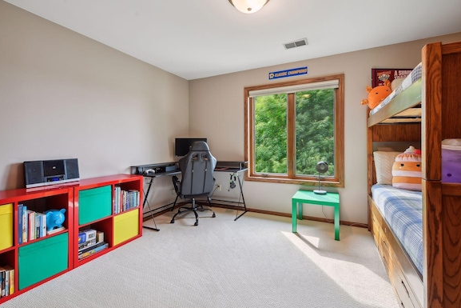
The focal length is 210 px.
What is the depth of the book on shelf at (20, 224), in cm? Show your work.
Edge pixels: (20, 204), (19, 244)
Actual size ~ 32.0 cm
Size in the image = sqrt((20 - 19)**2 + (244 - 204)**2) = 40 px
Distance = focal length * actual size / size in the image = 210 * 32.0 / 40 = 168.0 cm
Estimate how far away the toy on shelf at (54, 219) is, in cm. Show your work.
Edge pixels: (53, 209), (53, 230)
Actual size ~ 18.8 cm
Size in the image = 230 - 209 = 21 px
Distance = focal length * actual size / size in the image = 210 * 18.8 / 21 = 188.0 cm
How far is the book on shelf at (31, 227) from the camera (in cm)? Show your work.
Edge pixels: (31, 210), (31, 240)
Actual size ~ 24.6 cm
Size in the image = 240 - 210 = 30 px
Distance = focal length * actual size / size in the image = 210 * 24.6 / 30 = 172.2 cm
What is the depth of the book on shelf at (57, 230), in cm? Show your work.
Edge pixels: (46, 233), (65, 228)
Actual size ~ 17.2 cm
Size in the image = sqrt((65 - 46)**2 + (233 - 228)**2) = 20 px
Distance = focal length * actual size / size in the image = 210 * 17.2 / 20 = 180.6 cm
